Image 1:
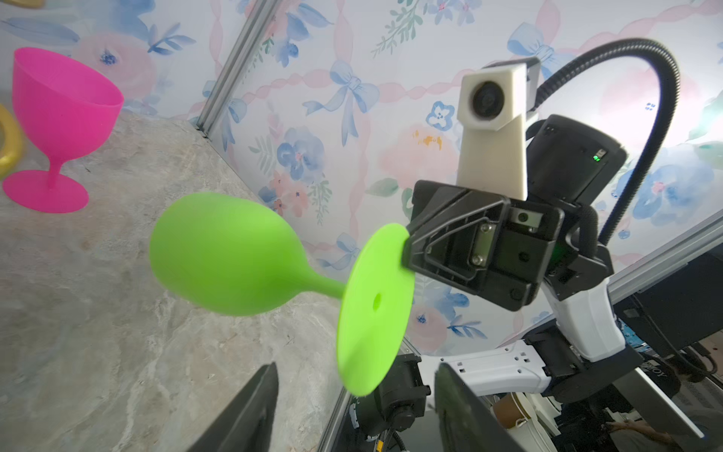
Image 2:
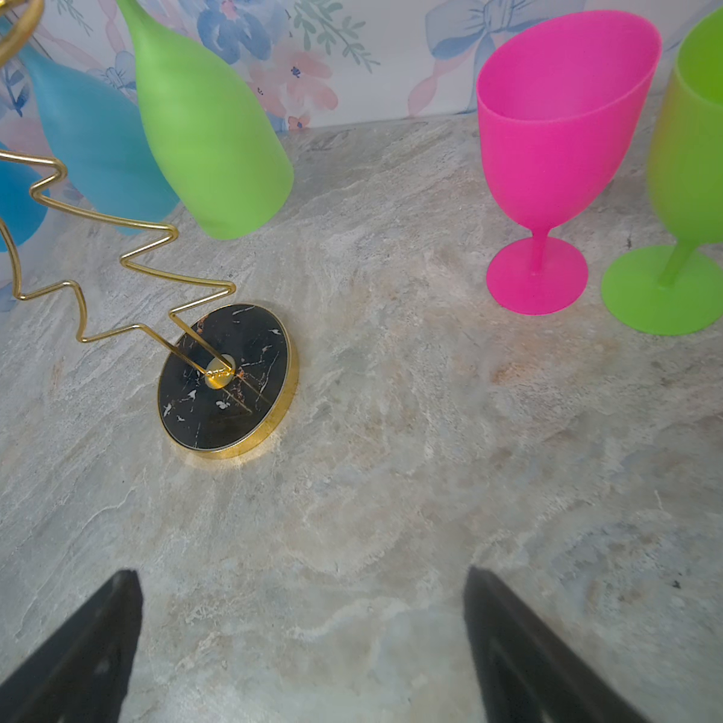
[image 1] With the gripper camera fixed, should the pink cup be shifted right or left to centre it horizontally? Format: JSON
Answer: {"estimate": "right"}
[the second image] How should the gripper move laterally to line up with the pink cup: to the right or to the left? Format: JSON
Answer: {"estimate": "right"}
